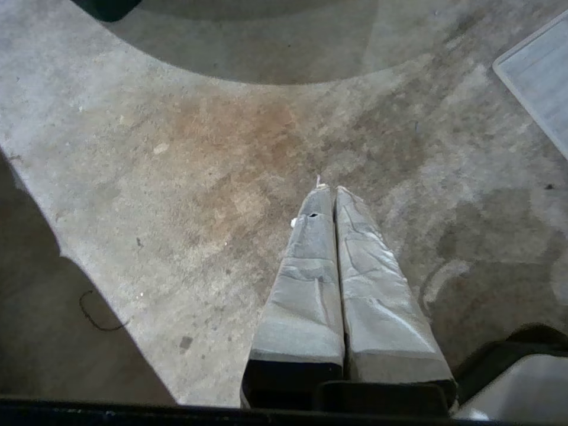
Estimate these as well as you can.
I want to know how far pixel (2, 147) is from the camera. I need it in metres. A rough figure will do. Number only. 0.70
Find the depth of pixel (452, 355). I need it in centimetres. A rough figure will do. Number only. 60
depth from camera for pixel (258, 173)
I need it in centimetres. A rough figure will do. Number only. 66
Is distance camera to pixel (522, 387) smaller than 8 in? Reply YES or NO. NO
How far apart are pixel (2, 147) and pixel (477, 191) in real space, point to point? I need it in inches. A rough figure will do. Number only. 33
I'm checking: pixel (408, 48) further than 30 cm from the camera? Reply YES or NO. YES
